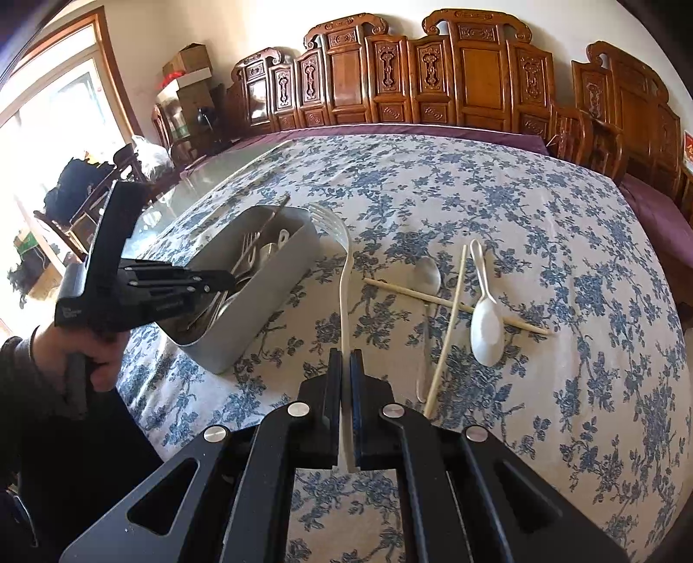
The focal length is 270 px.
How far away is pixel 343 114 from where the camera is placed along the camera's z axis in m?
1.24

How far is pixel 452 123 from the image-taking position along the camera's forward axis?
99.6cm

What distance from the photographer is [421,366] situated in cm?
20.8

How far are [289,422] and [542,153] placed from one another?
1116 mm

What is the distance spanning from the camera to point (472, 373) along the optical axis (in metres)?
0.19

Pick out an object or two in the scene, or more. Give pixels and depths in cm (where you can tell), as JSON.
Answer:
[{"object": "white plastic spoon", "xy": [487, 325], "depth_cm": 20.0}, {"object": "metal spoon", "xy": [427, 276], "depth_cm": 26.9}, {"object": "tray", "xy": [276, 276], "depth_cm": 26.6}, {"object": "white plastic fork", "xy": [345, 276]}]

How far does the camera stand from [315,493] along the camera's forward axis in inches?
6.04

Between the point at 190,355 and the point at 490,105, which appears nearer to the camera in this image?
the point at 190,355

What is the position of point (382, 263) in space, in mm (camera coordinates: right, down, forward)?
(42, -33, 298)

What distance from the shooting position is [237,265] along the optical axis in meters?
0.33

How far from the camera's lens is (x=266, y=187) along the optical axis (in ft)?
1.71

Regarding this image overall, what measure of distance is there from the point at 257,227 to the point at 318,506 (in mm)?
343

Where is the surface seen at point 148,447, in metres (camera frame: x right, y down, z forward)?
(-0.205, 0.163, 0.186)

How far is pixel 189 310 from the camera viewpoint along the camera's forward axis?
0.589 feet

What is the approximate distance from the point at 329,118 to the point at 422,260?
4.604 ft

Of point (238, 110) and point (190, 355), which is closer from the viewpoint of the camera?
point (190, 355)

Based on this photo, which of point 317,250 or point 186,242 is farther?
point 186,242

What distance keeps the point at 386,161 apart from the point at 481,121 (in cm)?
85.5
